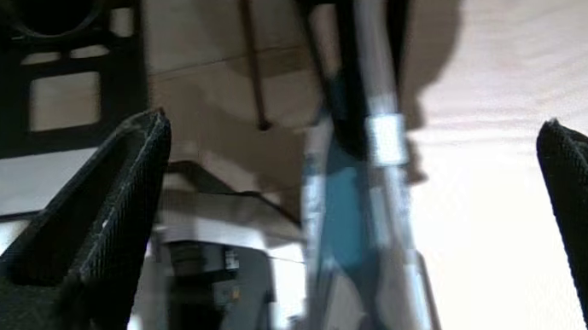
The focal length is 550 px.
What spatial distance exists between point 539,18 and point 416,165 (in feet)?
0.436

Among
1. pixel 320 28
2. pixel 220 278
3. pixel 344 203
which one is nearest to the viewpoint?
pixel 320 28

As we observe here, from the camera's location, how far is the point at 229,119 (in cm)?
126.5

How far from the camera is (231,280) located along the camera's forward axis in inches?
35.23

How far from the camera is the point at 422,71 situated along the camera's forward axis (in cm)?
35.1

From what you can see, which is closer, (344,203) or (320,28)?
(320,28)

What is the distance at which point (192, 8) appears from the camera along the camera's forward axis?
137.4cm

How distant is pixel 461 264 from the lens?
314 millimetres

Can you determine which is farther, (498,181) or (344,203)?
(498,181)

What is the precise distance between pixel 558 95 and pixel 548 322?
139mm

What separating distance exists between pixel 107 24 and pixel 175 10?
866mm

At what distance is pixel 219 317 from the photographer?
862mm

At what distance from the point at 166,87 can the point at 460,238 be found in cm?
110.2

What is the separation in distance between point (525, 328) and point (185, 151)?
3.386 feet

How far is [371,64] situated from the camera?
0.447ft

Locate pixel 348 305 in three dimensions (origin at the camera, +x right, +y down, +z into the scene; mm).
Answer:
(17, 45, 177)

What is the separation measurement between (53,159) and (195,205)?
42.1cm

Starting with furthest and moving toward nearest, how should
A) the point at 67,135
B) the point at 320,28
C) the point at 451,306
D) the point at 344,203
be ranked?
the point at 67,135
the point at 451,306
the point at 344,203
the point at 320,28

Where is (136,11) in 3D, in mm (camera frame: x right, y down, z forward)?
(-166, -163, 571)

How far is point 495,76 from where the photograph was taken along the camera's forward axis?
1.132 feet

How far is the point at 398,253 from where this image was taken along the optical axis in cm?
13.8

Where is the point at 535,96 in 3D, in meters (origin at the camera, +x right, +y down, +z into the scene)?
(0.152, -0.044, 0.339)

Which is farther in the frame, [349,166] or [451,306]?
[451,306]
